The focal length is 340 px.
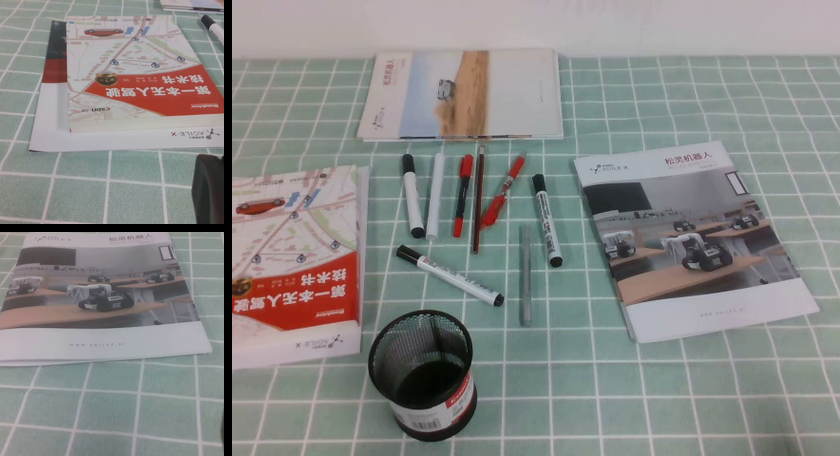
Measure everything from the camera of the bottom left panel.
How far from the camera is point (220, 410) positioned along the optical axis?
0.27 meters

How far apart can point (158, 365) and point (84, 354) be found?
0.07 meters

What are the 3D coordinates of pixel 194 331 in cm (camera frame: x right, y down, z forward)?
(8.2, -1.2, 34.0)

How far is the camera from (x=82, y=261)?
463 millimetres

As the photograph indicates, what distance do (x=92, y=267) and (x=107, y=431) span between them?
25.3cm

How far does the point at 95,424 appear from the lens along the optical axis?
265 millimetres

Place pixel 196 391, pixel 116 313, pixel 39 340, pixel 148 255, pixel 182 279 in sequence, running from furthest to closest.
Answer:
1. pixel 148 255
2. pixel 182 279
3. pixel 116 313
4. pixel 39 340
5. pixel 196 391

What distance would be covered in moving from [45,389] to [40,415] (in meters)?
0.03

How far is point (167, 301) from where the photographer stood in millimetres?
381

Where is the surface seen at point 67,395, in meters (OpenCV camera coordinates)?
(-0.037, 0.043, 0.289)

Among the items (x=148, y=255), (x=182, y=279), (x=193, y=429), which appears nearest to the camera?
(x=193, y=429)

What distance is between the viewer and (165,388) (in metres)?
0.29

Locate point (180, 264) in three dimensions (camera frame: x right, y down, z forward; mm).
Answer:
(90, -104, 450)

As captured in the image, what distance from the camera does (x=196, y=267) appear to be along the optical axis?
443 millimetres

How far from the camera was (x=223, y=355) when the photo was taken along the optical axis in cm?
31.6

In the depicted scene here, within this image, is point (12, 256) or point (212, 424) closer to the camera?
point (212, 424)

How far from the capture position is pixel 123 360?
1.040ft

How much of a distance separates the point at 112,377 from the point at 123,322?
0.08 meters

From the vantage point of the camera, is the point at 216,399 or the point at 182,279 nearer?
the point at 216,399

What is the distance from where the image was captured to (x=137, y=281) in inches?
16.45

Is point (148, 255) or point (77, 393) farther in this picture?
point (148, 255)

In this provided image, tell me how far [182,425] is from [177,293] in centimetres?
17.9

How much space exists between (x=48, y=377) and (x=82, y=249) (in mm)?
247
